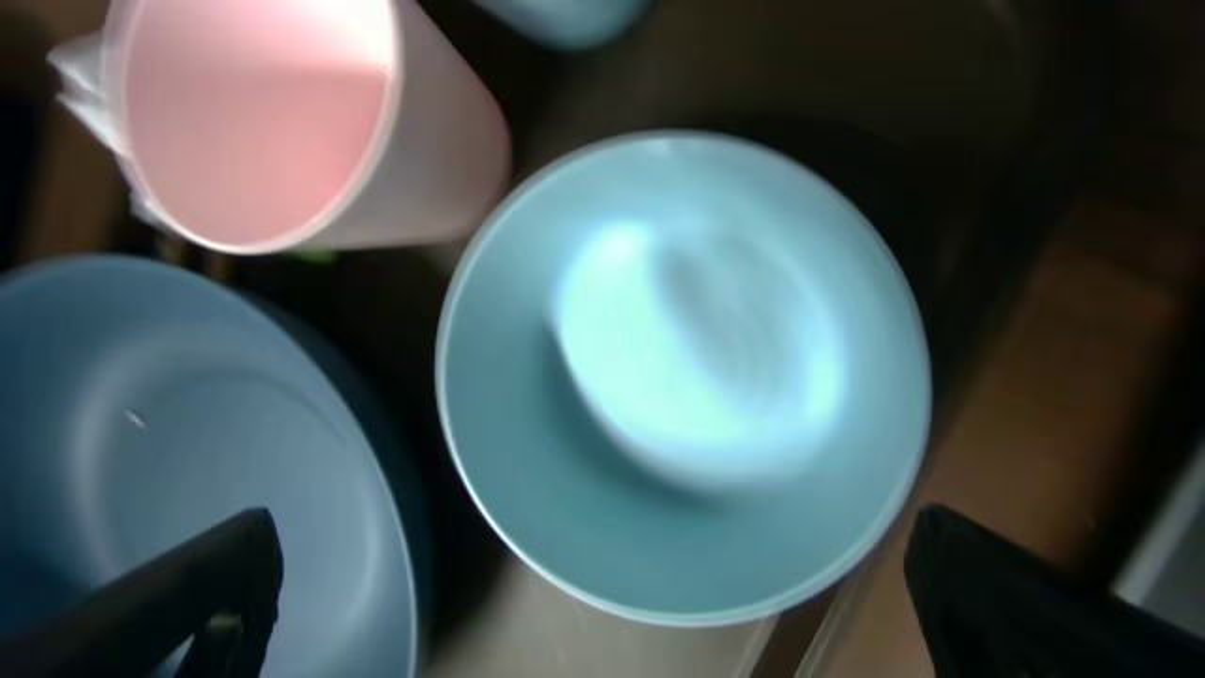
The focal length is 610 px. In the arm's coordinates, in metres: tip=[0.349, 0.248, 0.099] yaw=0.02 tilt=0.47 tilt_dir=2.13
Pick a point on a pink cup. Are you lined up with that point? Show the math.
Pink cup: pixel (253, 123)
Spot straight below the gripper: (679, 438)
Error right in the picture ≈ -0.097 m
Error up in the picture ≈ 0.085 m
Picture right, in the arm's axes = (cos(yaw), sin(yaw)) = (cos(0.02), sin(0.02)) = (1.000, 0.020)
Picture up, in the arm's axes = (-sin(yaw), cos(yaw)) = (-0.020, 1.000)
Move = error right × picture right + error up × picture up = -0.097 × (1.000, 0.020) + 0.085 × (-0.020, 1.000) = (-0.099, 0.083) m
New position = tip + move = (0.349, 0.248) + (-0.099, 0.083) = (0.250, 0.331) m
Distance to move = √((-0.099)² + 0.083²) = 0.129 m
Lined up (within 0.02 m)? 0.129 ≥ 0.02, so no
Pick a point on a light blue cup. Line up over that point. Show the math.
Light blue cup: pixel (680, 554)
Spot straight below the gripper: (679, 438)
Error right in the picture ≈ 0.003 m
Error up in the picture ≈ -0.027 m
Picture right, in the arm's axes = (cos(yaw), sin(yaw)) = (cos(0.02), sin(0.02)) = (1.000, 0.020)
Picture up, in the arm's axes = (-sin(yaw), cos(yaw)) = (-0.020, 1.000)
Move = error right × picture right + error up × picture up = 0.003 × (1.000, 0.020) + (-0.027) × (-0.020, 1.000) = (0.004, -0.027) m
New position = tip + move = (0.349, 0.248) + (0.004, -0.027) = (0.353, 0.221) m
Distance to move = √(0.004² + (-0.027)²) = 0.027 m
Lined up before moving (within 0.02 m)? 0.027 ≥ 0.02, so no
